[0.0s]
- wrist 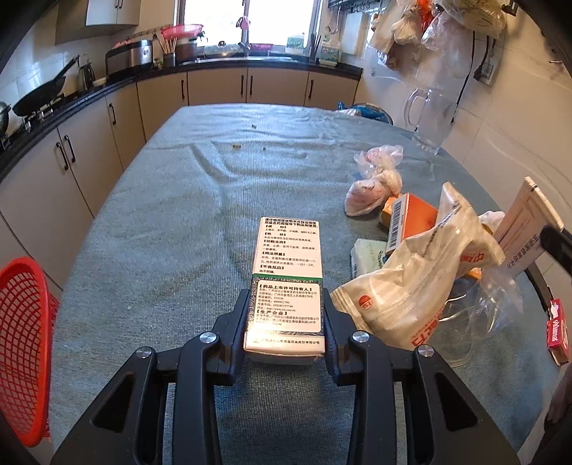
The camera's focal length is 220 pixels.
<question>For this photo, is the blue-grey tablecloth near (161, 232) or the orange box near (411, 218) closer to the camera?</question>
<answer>the orange box</answer>
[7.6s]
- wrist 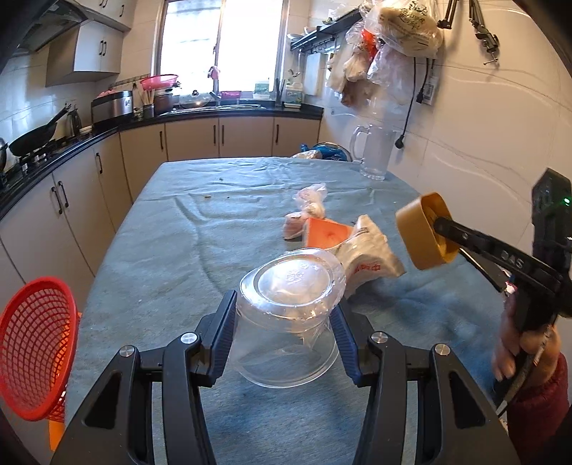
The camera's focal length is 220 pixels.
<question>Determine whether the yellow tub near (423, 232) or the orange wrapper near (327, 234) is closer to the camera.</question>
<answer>the yellow tub</answer>
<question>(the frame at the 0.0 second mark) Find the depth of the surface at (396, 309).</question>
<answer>11.1 cm</answer>
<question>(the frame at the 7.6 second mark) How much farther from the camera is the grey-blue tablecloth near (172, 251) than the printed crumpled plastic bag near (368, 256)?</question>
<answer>7.1 cm</answer>
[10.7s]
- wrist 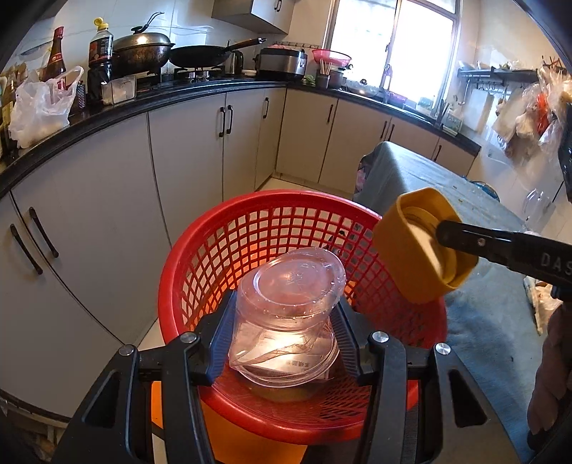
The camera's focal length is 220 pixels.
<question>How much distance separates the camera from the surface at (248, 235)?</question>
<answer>21.2 cm</answer>
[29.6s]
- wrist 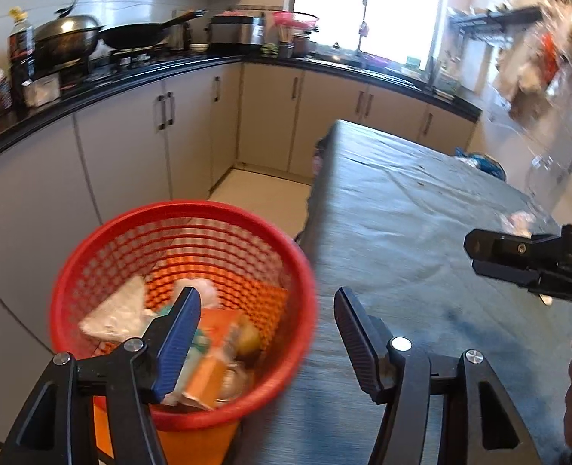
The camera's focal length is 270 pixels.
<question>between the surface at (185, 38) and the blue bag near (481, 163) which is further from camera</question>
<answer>the surface at (185, 38)</answer>
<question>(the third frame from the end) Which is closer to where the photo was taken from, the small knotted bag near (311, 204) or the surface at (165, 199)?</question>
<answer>the small knotted bag near (311, 204)</answer>
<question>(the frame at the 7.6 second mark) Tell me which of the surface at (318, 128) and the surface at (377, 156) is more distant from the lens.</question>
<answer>the surface at (318, 128)</answer>
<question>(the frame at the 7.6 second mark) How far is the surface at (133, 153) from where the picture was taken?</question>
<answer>118.1 cm</answer>
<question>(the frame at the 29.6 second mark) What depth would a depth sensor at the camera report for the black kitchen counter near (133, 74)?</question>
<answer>57.7 cm</answer>
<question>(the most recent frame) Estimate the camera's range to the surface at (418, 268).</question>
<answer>23.6 cm</answer>
